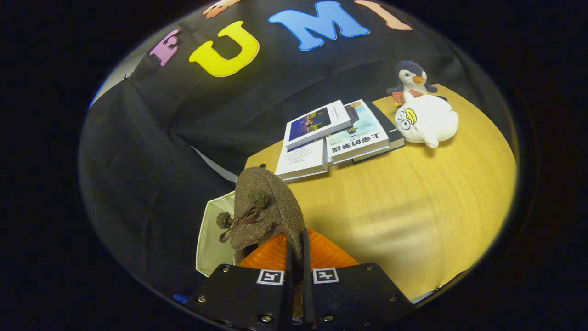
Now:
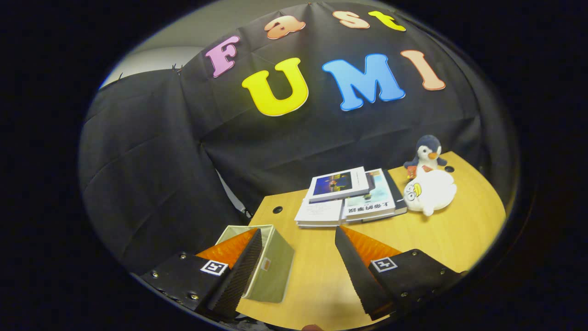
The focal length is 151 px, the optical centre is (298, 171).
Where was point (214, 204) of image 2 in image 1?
[203, 182]
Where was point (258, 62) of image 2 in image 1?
[201, 38]
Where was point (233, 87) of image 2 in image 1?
[181, 66]
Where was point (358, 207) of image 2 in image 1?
[342, 144]
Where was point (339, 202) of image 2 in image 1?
[320, 143]
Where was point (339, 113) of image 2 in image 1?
[299, 54]
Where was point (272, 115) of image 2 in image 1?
[226, 75]
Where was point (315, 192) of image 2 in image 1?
[291, 137]
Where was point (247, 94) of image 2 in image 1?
[196, 66]
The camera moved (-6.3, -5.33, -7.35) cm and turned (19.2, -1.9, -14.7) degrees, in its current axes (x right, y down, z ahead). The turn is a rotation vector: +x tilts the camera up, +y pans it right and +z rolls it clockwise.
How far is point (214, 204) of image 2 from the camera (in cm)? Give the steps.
Same point in image 1: (203, 182)
Lens distortion: too large to triangulate
Estimated depth ≈ 92.9 cm
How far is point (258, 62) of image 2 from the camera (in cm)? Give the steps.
Same point in image 1: (201, 38)
Lens distortion: too large to triangulate
Estimated depth ≈ 59.3 cm
